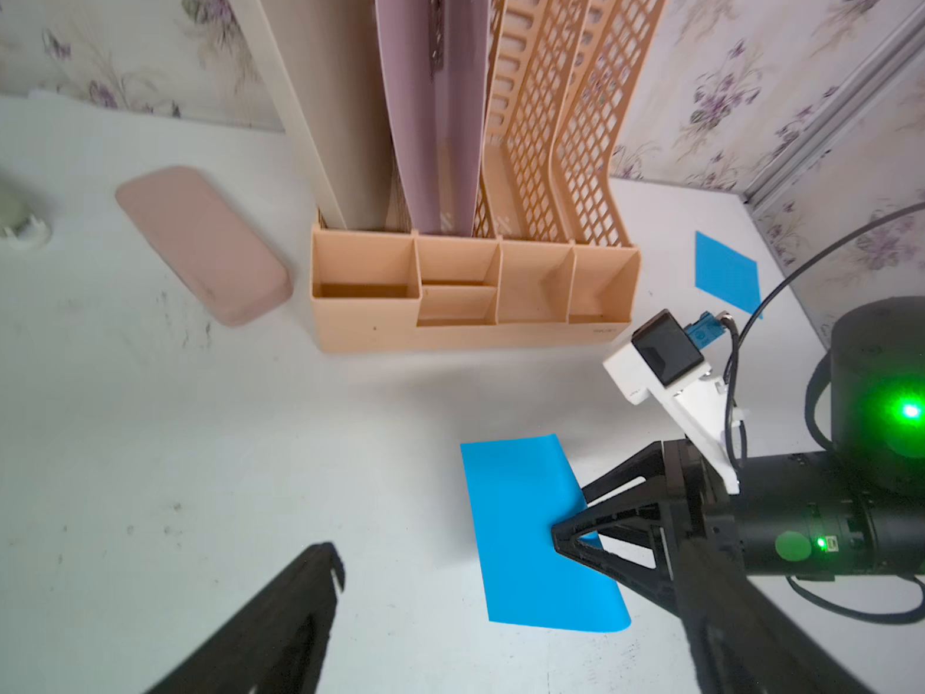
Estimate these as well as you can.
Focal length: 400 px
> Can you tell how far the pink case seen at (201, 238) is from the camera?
359 millimetres
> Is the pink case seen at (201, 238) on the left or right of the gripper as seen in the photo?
left
